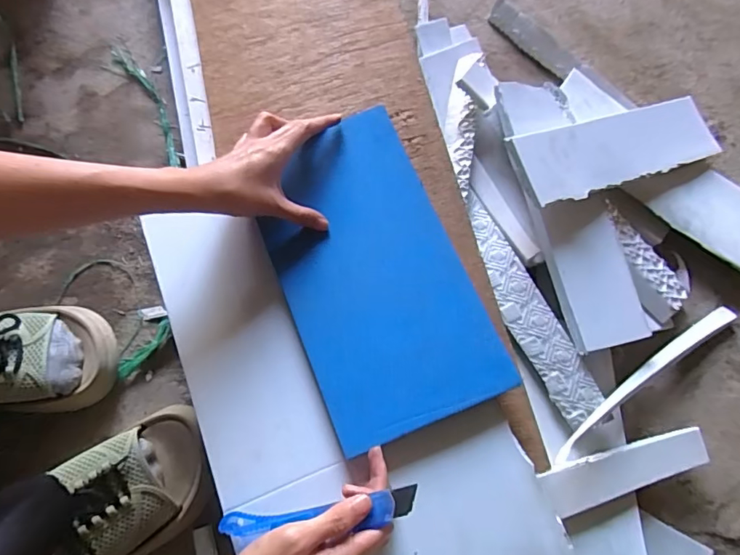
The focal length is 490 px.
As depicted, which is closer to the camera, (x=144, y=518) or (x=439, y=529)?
(x=439, y=529)

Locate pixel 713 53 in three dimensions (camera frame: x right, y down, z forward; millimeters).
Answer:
(444, -290, 637)

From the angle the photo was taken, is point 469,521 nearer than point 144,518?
Yes

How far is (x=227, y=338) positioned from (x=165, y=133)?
314 millimetres

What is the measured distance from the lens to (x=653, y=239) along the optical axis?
0.532 metres

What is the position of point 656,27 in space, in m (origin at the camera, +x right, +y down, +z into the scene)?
(0.375, -0.327, 0.644)

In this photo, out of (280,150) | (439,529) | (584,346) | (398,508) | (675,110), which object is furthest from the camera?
(675,110)

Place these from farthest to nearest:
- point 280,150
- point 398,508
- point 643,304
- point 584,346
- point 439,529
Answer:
point 643,304 → point 584,346 → point 280,150 → point 439,529 → point 398,508

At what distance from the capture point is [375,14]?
53.6cm

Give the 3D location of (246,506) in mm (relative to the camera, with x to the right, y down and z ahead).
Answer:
(-96, 177, 380)

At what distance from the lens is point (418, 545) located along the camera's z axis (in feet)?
1.232

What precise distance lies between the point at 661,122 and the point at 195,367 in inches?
21.37

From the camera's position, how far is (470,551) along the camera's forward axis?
375mm

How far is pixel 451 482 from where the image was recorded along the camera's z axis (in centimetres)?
38.6

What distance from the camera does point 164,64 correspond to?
62.3 cm

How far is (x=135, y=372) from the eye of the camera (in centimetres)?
50.6

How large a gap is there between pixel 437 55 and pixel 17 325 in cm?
53.3

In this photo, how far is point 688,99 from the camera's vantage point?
1.872 ft

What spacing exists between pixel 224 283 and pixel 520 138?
309 mm

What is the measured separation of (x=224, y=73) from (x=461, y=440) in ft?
1.427

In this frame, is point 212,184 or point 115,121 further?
point 115,121

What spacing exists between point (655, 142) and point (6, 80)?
0.765 m

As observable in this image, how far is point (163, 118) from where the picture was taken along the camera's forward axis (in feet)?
1.956
